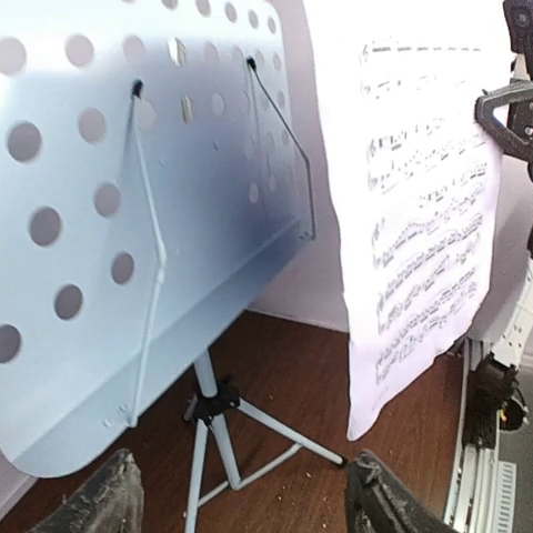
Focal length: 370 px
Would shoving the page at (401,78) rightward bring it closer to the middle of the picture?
No.

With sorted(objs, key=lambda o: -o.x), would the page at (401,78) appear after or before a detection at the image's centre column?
Before.

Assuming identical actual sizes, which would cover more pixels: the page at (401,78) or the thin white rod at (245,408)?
The page.

